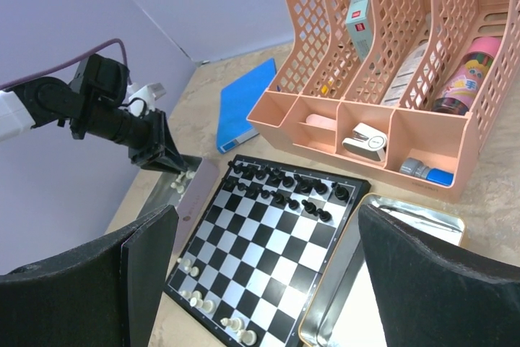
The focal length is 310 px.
how far is the chessboard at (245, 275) away from the gripper tips
Roughly is fine. -> about 34 cm
What's the left-right separation from the fingertips to the white pawn at (244, 332)? Roughly is fine. -> 3 cm to the left
In the left-right direction, how far is the metal tray at (341, 322) from the fingers? Roughly is fine. -> 9 cm to the right
Would the hand remain short of the metal tray at (341, 322) following a 4 cm forward move along its axis? -> no
